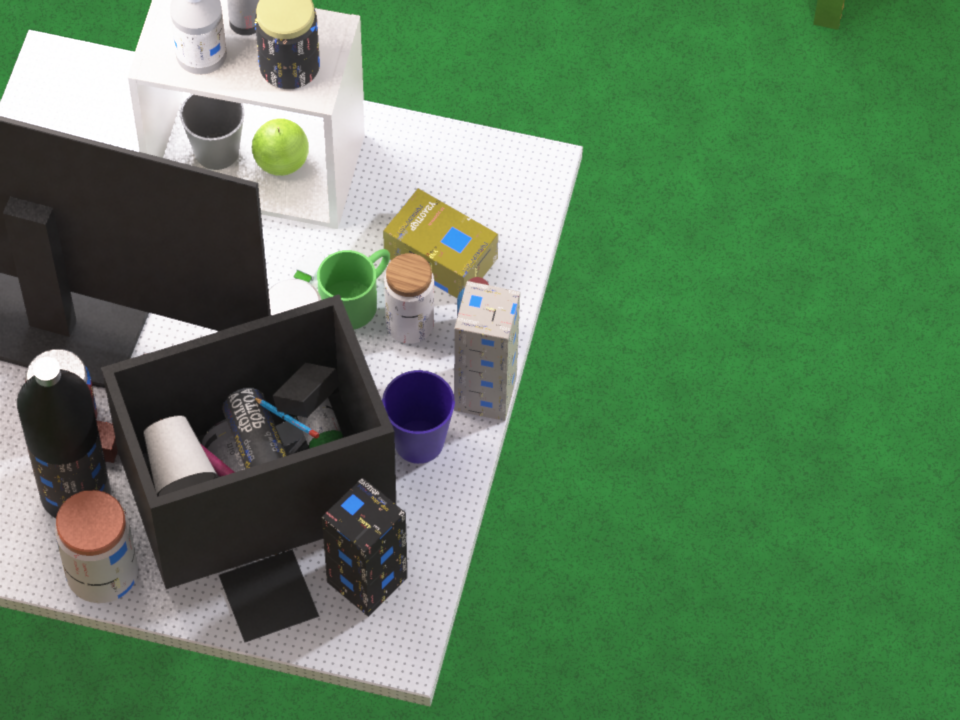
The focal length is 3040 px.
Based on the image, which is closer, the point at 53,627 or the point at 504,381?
the point at 504,381

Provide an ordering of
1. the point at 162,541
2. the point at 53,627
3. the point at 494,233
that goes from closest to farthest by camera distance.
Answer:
the point at 162,541, the point at 494,233, the point at 53,627

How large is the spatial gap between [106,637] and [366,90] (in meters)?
1.081

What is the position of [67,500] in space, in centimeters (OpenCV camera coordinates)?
(-49.1, 16.7, 361.6)

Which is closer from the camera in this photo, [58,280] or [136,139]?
[58,280]

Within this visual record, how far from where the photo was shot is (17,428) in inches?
150.63

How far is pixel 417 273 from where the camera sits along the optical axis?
3.791m

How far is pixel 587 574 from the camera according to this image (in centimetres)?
469.4

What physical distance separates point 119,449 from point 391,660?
0.432 meters

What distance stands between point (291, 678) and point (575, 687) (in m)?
0.431

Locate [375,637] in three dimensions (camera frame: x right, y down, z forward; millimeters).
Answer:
(-127, 337, 3689)

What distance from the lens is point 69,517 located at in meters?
3.605

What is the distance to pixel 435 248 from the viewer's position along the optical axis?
388.9cm

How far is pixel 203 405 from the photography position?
12.329 feet

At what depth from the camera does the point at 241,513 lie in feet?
11.870

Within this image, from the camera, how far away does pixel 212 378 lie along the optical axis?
3710 millimetres

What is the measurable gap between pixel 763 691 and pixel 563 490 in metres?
0.453
